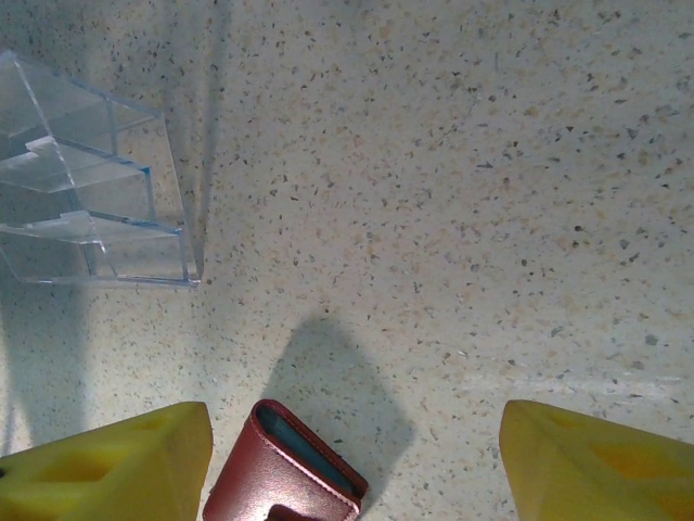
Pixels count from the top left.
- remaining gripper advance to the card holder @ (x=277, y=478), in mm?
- ~76 millimeters
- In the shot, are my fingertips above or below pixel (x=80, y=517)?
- above
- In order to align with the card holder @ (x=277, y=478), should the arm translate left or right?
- left
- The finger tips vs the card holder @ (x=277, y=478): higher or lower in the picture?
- higher
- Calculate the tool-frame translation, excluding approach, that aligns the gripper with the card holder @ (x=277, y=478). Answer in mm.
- left by 38 millimeters and down by 120 millimeters
